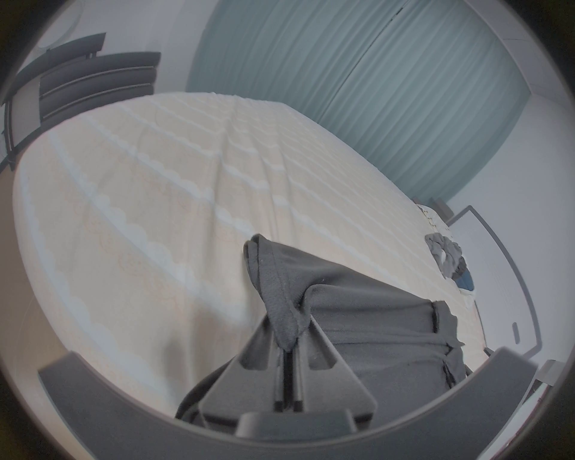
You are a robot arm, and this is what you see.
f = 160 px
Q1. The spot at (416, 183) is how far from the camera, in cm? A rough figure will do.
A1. 134 cm

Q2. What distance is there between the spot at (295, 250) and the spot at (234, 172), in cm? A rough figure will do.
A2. 13 cm

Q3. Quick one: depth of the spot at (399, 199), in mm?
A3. 774 mm

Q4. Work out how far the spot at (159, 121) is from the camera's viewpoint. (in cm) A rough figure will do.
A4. 19 cm

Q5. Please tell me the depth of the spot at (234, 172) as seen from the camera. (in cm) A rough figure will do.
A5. 20 cm

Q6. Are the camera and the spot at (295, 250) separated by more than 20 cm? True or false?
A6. false

